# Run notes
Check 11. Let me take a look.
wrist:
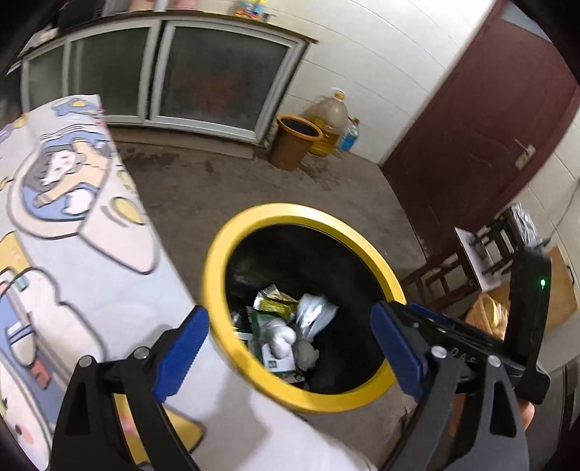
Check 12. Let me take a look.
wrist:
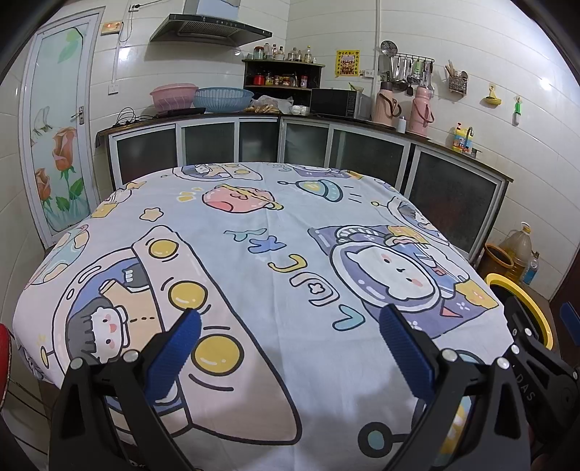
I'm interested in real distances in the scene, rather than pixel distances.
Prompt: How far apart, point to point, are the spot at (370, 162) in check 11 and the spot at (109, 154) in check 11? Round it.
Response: 79 inches.

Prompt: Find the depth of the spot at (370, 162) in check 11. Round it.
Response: 73 inches.

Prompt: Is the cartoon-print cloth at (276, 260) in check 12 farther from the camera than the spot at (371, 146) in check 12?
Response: Nope.

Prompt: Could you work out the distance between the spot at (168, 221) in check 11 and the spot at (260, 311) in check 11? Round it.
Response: 23 inches.

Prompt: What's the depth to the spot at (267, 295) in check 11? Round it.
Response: 17 inches.

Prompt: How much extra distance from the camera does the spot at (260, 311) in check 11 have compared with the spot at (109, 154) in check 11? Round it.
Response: 8 inches.

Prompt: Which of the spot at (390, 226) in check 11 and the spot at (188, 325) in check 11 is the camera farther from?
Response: The spot at (390, 226) in check 11.

